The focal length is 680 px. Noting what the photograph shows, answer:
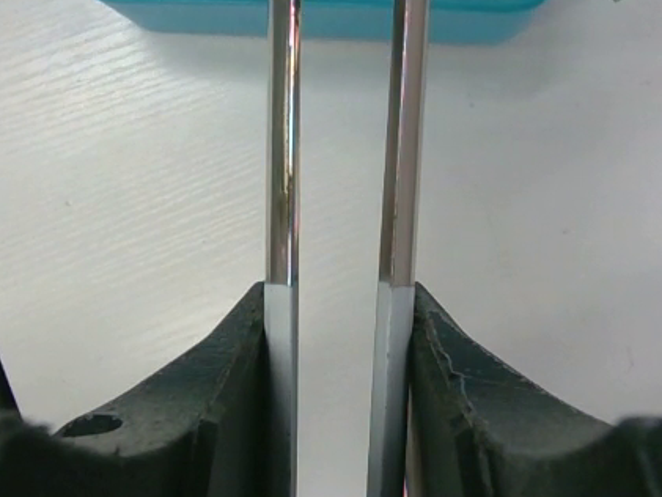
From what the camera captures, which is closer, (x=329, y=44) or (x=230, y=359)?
(x=230, y=359)

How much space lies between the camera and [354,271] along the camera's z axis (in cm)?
29.9

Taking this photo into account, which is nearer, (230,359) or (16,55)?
(230,359)

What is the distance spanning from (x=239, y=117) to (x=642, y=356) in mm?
206

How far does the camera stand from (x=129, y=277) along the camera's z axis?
301 millimetres

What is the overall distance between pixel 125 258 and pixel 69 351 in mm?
47

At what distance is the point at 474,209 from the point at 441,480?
0.757 ft

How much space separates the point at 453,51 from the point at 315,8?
0.073 metres

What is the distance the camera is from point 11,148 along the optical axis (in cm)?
29.9

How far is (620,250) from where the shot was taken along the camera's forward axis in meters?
0.297

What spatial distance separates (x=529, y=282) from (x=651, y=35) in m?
0.122

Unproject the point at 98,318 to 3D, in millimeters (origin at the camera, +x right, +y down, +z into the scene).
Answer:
(-102, 30, 302)

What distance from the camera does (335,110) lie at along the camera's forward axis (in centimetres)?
29.6

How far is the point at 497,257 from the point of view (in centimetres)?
29.8

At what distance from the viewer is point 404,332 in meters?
0.114

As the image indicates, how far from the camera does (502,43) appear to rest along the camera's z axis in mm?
293

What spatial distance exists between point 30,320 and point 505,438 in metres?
0.278

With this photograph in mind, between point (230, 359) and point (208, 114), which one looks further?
point (208, 114)

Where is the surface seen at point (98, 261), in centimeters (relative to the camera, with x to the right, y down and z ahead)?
(-10.2, 0.6, 30.1)

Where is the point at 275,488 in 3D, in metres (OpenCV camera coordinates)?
(-0.009, 0.038, 0.111)

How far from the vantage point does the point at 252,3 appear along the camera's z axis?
0.246 meters
